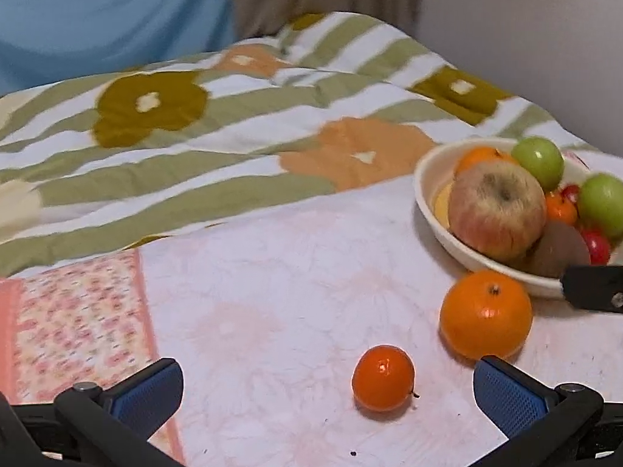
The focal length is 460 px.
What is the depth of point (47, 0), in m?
1.011
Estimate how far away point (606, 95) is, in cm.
90.5
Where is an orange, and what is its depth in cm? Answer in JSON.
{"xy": [486, 312], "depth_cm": 25.3}
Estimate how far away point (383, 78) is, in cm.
106.3
